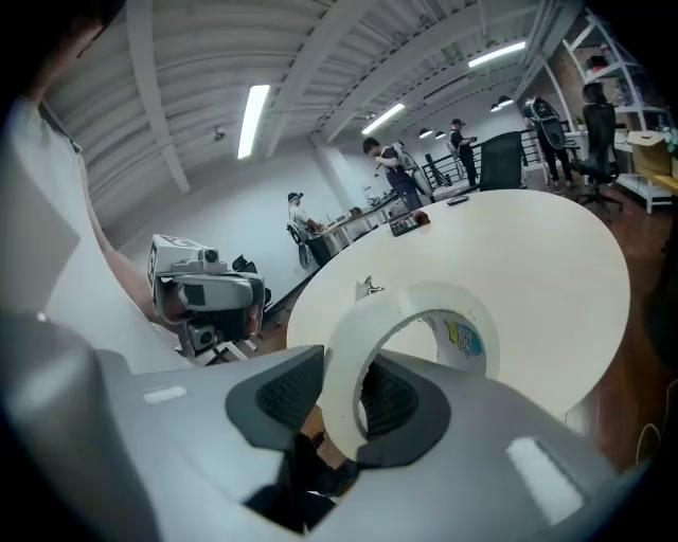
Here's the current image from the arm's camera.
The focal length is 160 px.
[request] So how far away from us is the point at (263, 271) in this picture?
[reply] 9.9 ft.
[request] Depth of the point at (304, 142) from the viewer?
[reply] 11.7 ft.
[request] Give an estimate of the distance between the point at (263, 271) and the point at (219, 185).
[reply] 6.5 ft.
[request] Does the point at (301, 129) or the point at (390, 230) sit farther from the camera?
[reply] The point at (301, 129).
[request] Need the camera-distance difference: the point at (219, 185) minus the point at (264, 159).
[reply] -1.5 ft.
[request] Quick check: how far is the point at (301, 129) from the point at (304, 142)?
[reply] 1.5 ft.
